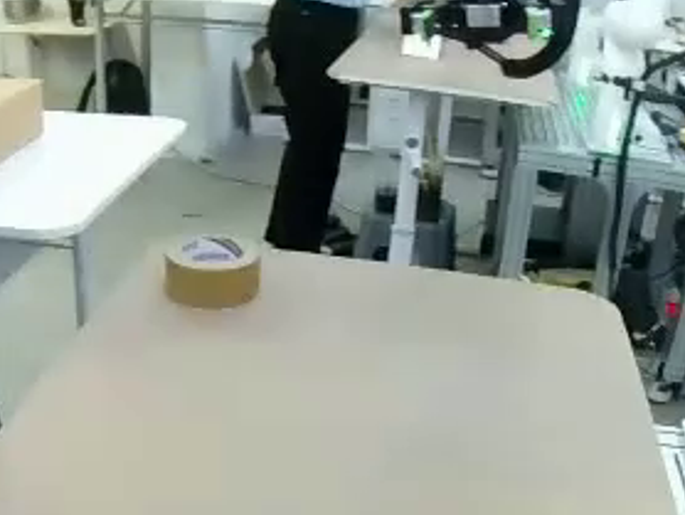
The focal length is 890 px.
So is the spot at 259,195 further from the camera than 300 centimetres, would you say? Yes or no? Yes
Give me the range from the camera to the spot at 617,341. 99.0 centimetres
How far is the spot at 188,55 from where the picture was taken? 394.5 centimetres
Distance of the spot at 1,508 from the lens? 64.8 centimetres
